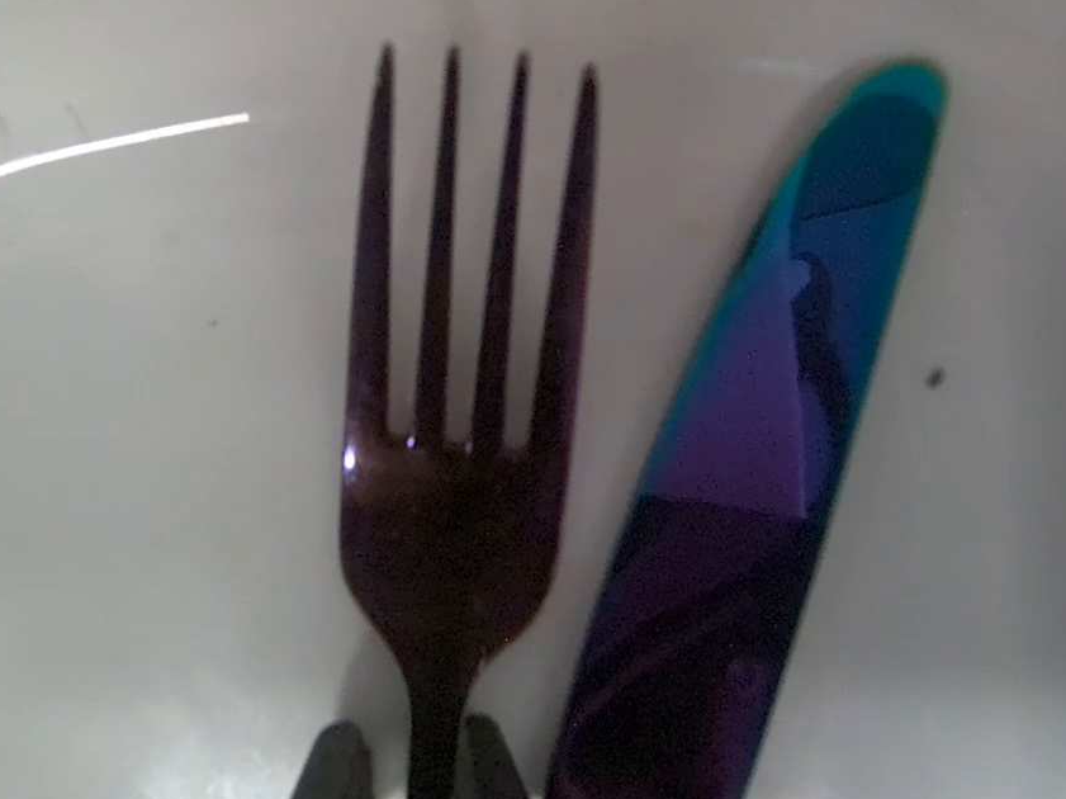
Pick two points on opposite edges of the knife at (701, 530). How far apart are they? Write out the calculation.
Physical span ≈ 1.8 cm
Edges: (631, 509), (814, 566)
Span in pixels = √((814 − 631)² + (566 − 509)²) = 192 px
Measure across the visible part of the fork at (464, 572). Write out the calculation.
Physical span ≈ 2.1 cm
Edges: (343, 562), (549, 579)
Span in pixels = √((549 − 343)² + (579 − 562)²) = 207 px
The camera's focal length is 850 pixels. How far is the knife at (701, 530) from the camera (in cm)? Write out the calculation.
Depth = focal length × physical span ÷ span in pixels = 850 × 1.8 ÷ 192 = 8.0 cm
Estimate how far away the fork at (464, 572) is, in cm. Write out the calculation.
Depth = focal length × physical span ÷ span in pixels = 850 × 2.1 ÷ 207 = 8.6 cm
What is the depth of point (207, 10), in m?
0.09
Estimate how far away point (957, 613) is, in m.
0.09
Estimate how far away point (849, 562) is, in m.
0.09
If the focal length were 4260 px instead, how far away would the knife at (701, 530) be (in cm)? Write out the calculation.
Depth = focal length × physical span ÷ span in pixels = 4260 × 1.8 ÷ 192 = 39.9 cm
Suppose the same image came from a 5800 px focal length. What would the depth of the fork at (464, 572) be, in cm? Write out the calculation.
Depth = focal length × physical span ÷ span in pixels = 5800 × 2.1 ÷ 207 = 58.8 cm
